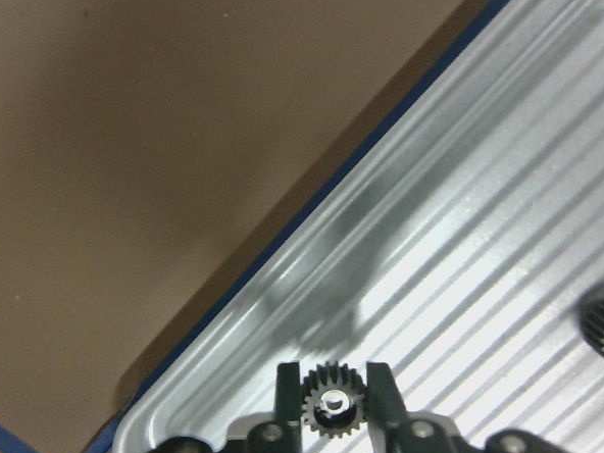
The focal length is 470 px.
| the spot at x=277, y=135 range from camera | 16cm |
| camera depth of the spot at x=202, y=372 | 18cm |
| the spot at x=539, y=278 distance to camera | 17cm |
